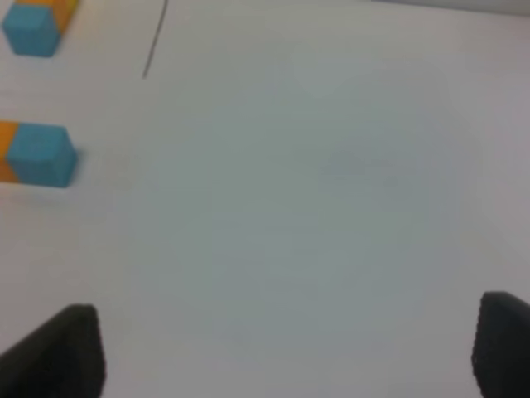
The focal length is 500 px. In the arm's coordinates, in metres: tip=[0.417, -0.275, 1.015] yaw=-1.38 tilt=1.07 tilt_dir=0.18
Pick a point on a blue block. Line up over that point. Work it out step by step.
Blue block: at (41, 157)
Spot straight below the gripper: below the picture
Offset right in the picture ≈ -0.174 m
Offset up in the picture ≈ 0.242 m
Picture right, in the arm's axes = (cos(yaw), sin(yaw)) = (cos(-1.38), sin(-1.38)) = (0.190, -0.982)
Picture up, in the arm's axes = (-sin(yaw), cos(yaw)) = (0.982, 0.190)
Move = offset right × picture right + offset up × picture up = -0.174 × (0.190, -0.982) + 0.242 × (0.982, 0.190) = (0.205, 0.217) m
Target = tip + move = (0.417, -0.275) + (0.205, 0.217) = (0.622, -0.058) m
Length of the move = √(0.205² + 0.217²) = 0.299 m
Lined up before the move (within 0.02 m)? 0.299 ≥ 0.02, so no
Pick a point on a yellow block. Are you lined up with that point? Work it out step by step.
Yellow block: at (8, 128)
Spot straight below the gripper: below the picture
Offset right in the picture ≈ -0.208 m
Offset up in the picture ≈ 0.271 m
Picture right, in the arm's axes = (cos(yaw), sin(yaw)) = (cos(-1.38), sin(-1.38)) = (0.190, -0.982)
Picture up, in the arm's axes = (-sin(yaw), cos(yaw)) = (0.982, 0.190)
Move = offset right × picture right + offset up × picture up = -0.208 × (0.190, -0.982) + 0.271 × (0.982, 0.190) = (0.227, 0.256) m
Target = tip + move = (0.417, -0.275) + (0.227, 0.256) = (0.644, -0.019) m
Length of the move = √(0.227² + 0.256²) = 0.342 m
Lined up (within 0.02 m)? 0.342 ≥ 0.02, so no
